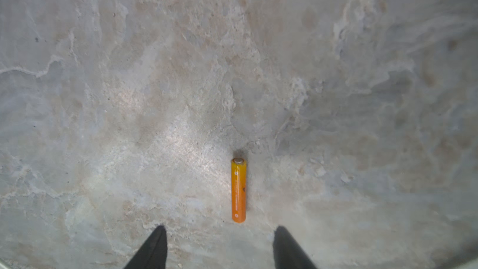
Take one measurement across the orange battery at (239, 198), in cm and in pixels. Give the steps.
Actual size ≈ 4.5 cm
Opposite edges: (239, 158), (239, 222)
Apparent size = 222 - 158 = 64 px
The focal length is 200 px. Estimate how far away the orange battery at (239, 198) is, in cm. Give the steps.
Distance from the camera = focal length × actual size / apparent size = 200 × 4.5 / 64 = 14.1 cm
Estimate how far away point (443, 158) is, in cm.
11.6
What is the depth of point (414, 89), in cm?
10.8
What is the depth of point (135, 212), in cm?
16.5
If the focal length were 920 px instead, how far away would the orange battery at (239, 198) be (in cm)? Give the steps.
Distance from the camera = focal length × actual size / apparent size = 920 × 4.5 / 64 = 64.7 cm
